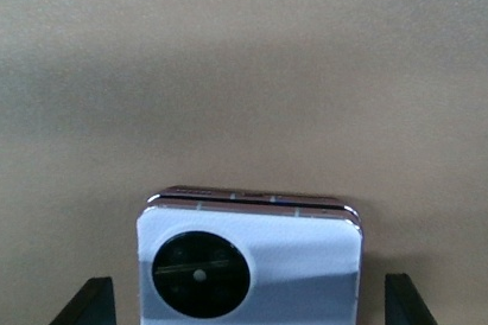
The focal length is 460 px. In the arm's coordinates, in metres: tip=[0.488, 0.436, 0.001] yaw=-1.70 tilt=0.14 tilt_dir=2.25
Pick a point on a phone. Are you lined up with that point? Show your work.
Phone: at (249, 274)
Where the gripper would land: (250, 284)
Error right in the picture ≈ 0.003 m
Error up in the picture ≈ 0.014 m
Picture right, in the arm's axes = (cos(yaw), sin(yaw)) = (cos(-1.70), sin(-1.70)) = (-0.129, -0.992)
Picture up, in the arm's axes = (-sin(yaw), cos(yaw)) = (0.992, -0.129)
Move = error right · picture right + error up · picture up = 0.003 · (-0.129, -0.992) + 0.014 · (0.992, -0.129) = (0.014, -0.005) m
Target = tip + move = (0.488, 0.436) + (0.014, -0.005) = (0.502, 0.431) m
Distance to move = √(0.014² + (-0.005)²) = 0.015 m
Lined up (within 0.02 m)? 0.015 < 0.02, so yes
